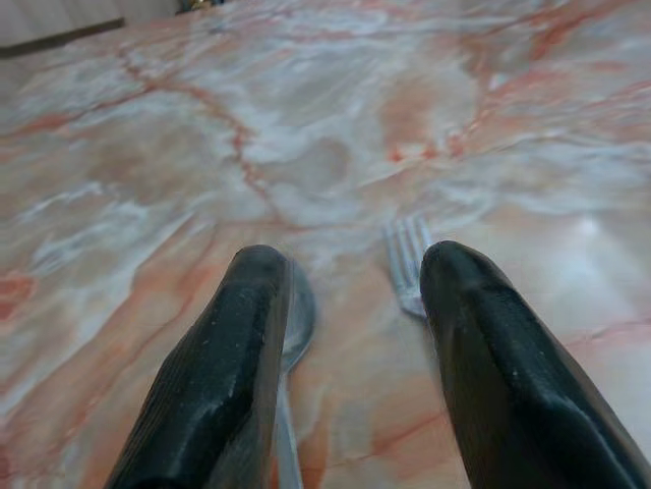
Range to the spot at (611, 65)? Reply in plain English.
Estimated at 318mm.

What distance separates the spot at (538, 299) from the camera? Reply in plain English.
I'd estimate 181mm.

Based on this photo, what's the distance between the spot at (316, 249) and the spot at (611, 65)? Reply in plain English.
About 282mm.

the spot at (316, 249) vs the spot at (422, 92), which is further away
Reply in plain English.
The farther one is the spot at (422, 92).

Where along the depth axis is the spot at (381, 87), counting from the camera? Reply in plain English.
It's roughly 361mm from the lens.

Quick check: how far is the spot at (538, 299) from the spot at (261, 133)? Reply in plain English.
That's roughly 244mm.

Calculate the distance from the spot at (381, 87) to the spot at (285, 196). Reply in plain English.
Close to 159mm.

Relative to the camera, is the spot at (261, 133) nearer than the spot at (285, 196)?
No

